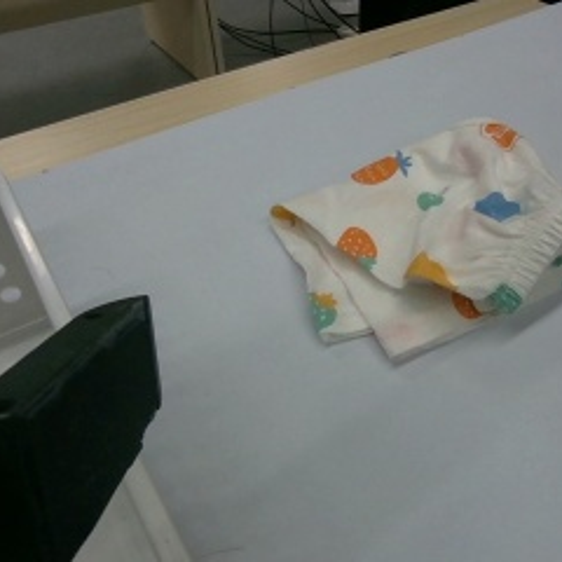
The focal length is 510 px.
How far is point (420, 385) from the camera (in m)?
0.233
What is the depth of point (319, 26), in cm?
198.3
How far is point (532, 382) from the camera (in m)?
0.235
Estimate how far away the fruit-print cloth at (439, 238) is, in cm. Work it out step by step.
True span ≈ 14.7 cm
Edges: (308, 296), (558, 186)
Apparent span = √((558 - 308)² + (296 - 186)²) = 273 px
Distance = focal length · true span / apparent span = 510 · 14.7 / 273 = 27.5 cm
